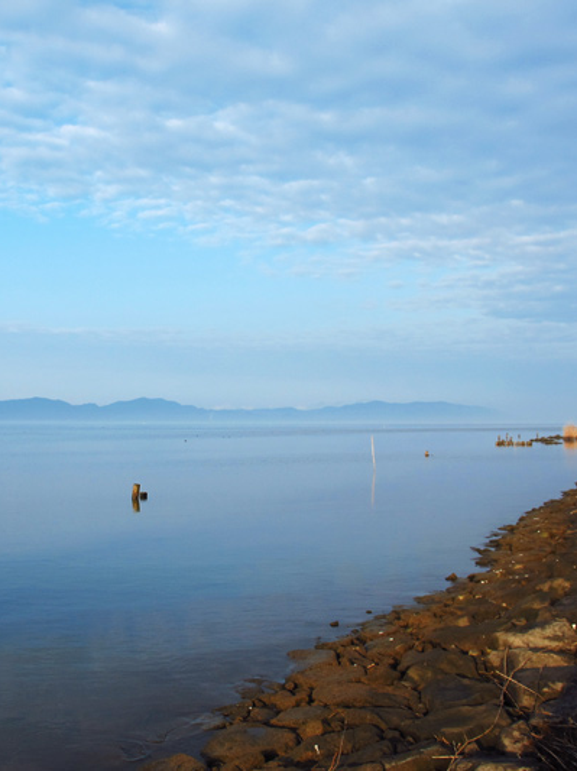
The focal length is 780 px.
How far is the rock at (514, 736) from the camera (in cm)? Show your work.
Endpoints: (496, 742), (533, 742)
True size: about 31.4 cm
Size in pixels = 533 - 496 = 37 px
Distance from the camera = focal length * true size / size in pixels = 780 * 31.4 / 37 = 661.9 cm
